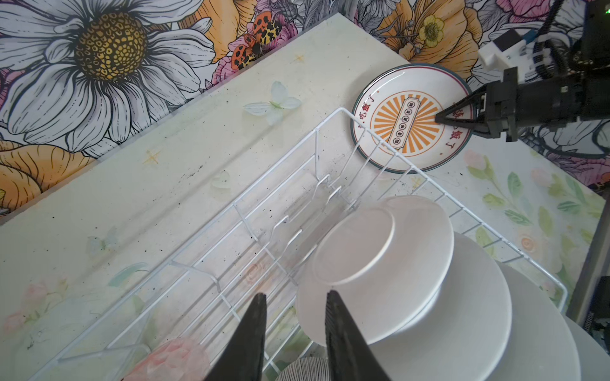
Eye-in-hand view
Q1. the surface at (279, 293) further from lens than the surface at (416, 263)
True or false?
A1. True

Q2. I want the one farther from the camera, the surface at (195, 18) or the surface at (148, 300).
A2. The surface at (195, 18)

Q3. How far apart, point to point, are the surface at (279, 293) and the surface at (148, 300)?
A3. Approximately 7.3 inches

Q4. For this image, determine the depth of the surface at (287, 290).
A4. Approximately 12.6 inches

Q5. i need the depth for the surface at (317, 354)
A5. Approximately 11.5 inches

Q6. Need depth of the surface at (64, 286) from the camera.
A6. Approximately 12.0 inches

